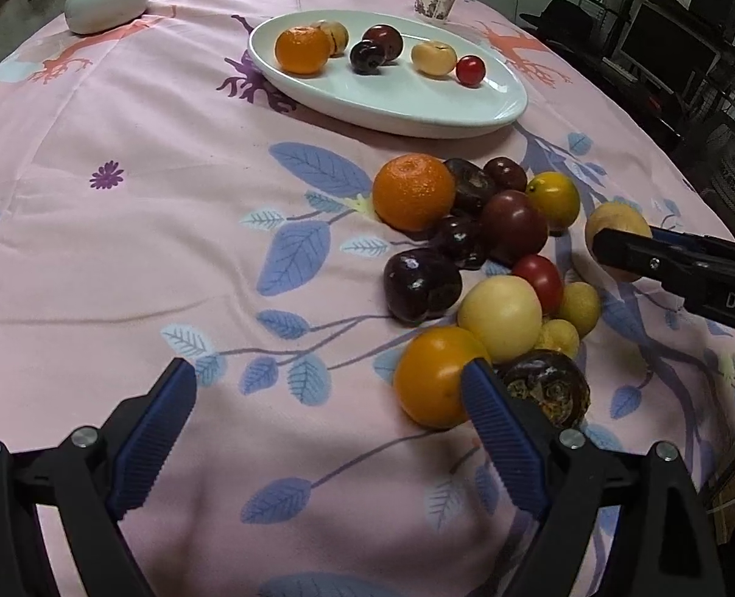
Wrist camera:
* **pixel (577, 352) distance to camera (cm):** 17.8
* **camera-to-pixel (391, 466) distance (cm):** 13.2
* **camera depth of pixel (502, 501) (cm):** 12.0
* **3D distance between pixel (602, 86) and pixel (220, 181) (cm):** 121.8
